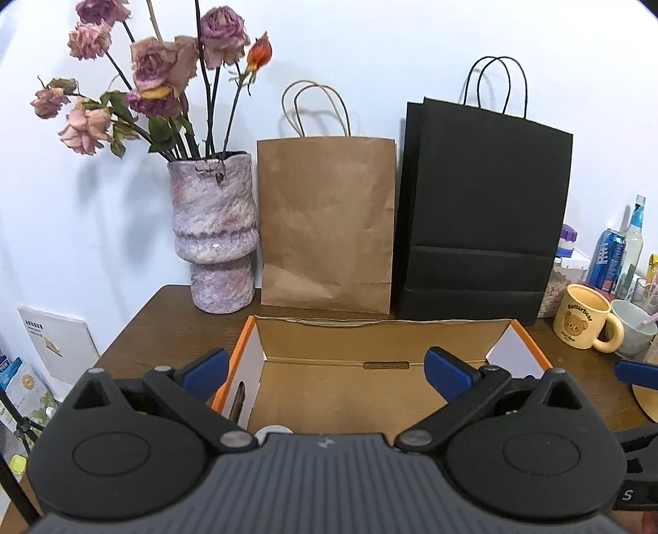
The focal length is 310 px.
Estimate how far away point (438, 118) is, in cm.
33.4
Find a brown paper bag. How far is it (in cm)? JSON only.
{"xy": [325, 192], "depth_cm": 42.7}
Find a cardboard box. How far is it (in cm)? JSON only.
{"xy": [316, 375], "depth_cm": 35.2}
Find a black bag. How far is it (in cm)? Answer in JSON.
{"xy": [485, 180], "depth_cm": 35.9}
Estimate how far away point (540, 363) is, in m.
0.27
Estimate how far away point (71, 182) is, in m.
0.48
